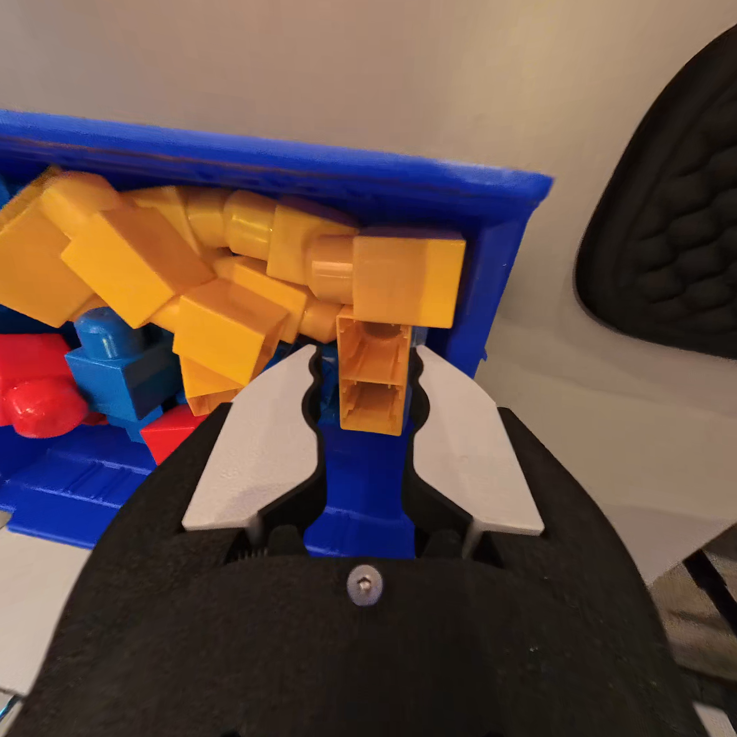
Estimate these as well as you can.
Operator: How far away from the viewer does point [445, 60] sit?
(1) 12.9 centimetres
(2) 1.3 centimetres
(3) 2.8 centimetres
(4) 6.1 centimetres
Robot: (1) 12.9 centimetres
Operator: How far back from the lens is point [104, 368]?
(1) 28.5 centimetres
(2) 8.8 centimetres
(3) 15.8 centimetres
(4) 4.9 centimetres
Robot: (3) 15.8 centimetres
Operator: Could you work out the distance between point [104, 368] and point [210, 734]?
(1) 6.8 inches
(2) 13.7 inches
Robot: (1) 6.8 inches
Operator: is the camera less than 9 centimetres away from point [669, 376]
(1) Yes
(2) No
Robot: (2) No
